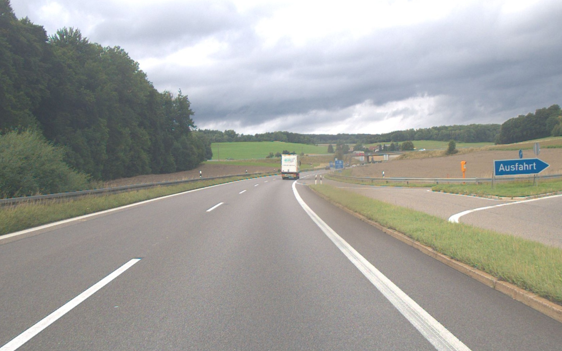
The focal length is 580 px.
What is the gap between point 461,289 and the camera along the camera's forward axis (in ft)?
25.4

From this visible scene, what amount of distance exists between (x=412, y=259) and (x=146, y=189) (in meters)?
23.9

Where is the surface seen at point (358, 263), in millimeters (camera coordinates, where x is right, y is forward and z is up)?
(1305, 9863, -1415)

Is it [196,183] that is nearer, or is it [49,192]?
[49,192]

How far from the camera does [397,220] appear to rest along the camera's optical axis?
15.1m

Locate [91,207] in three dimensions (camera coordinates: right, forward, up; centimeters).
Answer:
(-687, 2100, -111)

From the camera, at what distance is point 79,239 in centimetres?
1283

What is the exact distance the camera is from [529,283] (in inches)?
284

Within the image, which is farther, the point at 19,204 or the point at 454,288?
the point at 19,204

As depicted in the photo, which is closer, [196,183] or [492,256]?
[492,256]

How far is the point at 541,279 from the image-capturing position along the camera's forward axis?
7075 mm

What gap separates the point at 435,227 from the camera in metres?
13.1

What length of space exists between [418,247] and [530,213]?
11.4 meters

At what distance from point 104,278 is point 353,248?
534 cm

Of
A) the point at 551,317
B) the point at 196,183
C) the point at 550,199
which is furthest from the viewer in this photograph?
the point at 196,183

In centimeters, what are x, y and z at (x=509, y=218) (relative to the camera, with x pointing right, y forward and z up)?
(748, 1905, -133)

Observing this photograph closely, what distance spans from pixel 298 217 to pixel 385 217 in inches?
175

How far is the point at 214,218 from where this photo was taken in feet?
61.4

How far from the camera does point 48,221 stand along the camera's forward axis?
16843 millimetres

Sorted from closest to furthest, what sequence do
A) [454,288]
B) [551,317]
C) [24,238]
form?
[551,317], [454,288], [24,238]

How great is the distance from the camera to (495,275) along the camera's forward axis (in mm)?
8012

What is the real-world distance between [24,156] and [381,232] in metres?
11.6

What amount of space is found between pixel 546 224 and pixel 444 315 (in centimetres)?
1208
